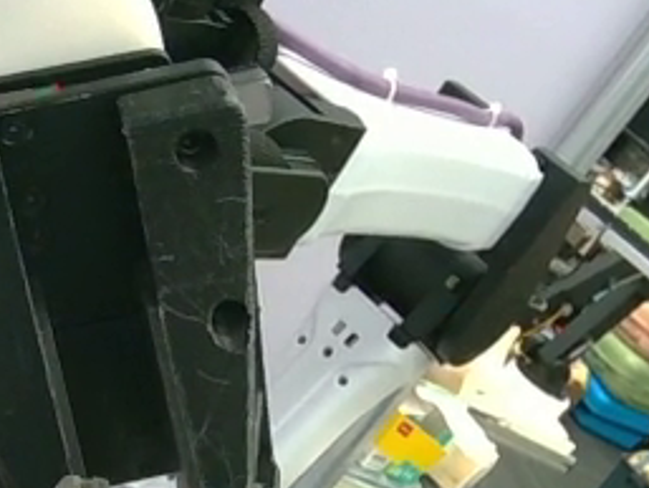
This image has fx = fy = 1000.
The spot at (x=71, y=395) farther than the spot at (x=3, y=117) by?
(A) 0.7 inches
(B) 1.2 inches
(B) 1.2 inches
The spot at (x=160, y=448) farther than the spot at (x=71, y=216) by?
(A) 2.4 inches
(B) 1.2 inches
(B) 1.2 inches
The spot at (x=357, y=238) farther than the spot at (x=3, y=249) by?
(A) 3.4 inches
(B) 15.1 inches
(C) 7.1 inches
(B) 15.1 inches
For this image, determine the depth of the spot at (x=554, y=208).
(A) 31.0 inches
(B) 20.0 inches
(C) 8.3 inches
(D) 12.9 inches
(B) 20.0 inches
